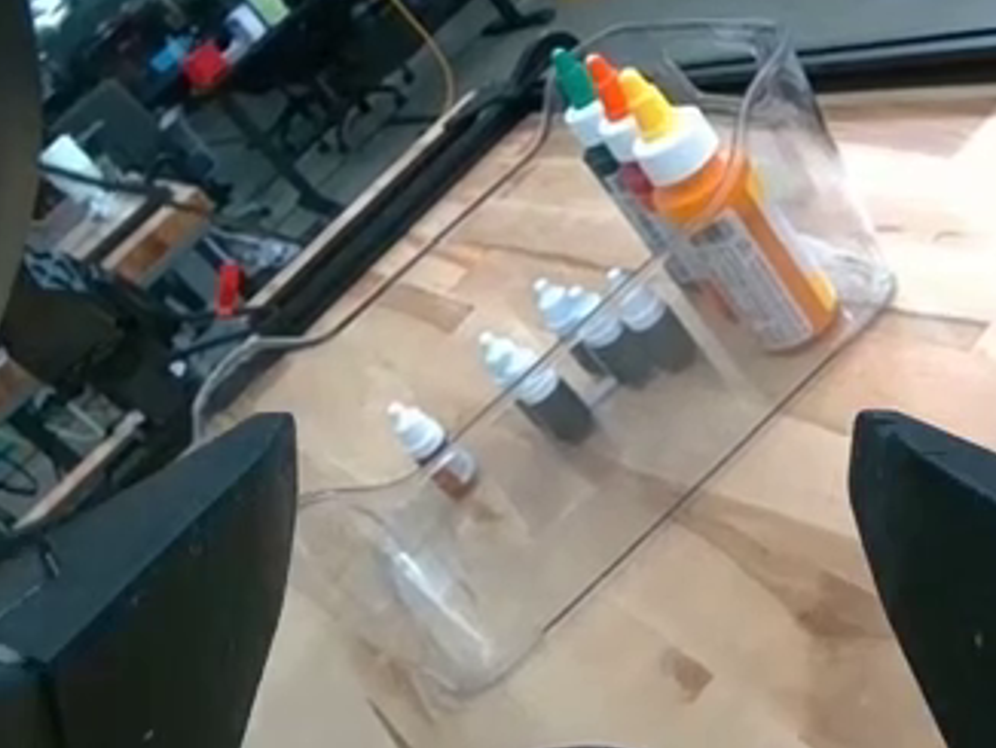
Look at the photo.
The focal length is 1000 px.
| left or right the small bottle near (407, 419) | left |
